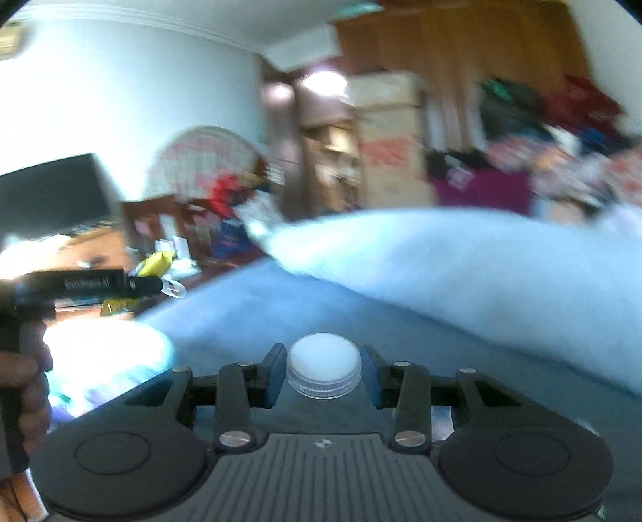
Estimate, in the real 3D scene, the distance from the white lid located at (323, 368) to the pale blue rolled quilt located at (482, 257). [centimetres] Round it. Say it as you would aloud.
Answer:
Fifty-two centimetres
Which of the two, the spot at (198, 91) or the white lid located at (323, 368), is further from the camera?
Answer:
The spot at (198, 91)
Which is at a greater distance from the camera, the spot at (483, 389) or the pale blue rolled quilt located at (482, 257)?
Answer:
The pale blue rolled quilt located at (482, 257)
Which object lies further away from the lens, the spot at (259, 72) or the spot at (88, 235)?
Answer:
The spot at (259, 72)
closer one? the spot at (429, 480) / the spot at (479, 171)
Answer:
The spot at (429, 480)
Tell me if the spot at (378, 447) is beyond 2 centimetres from the camera.
Answer:
Yep
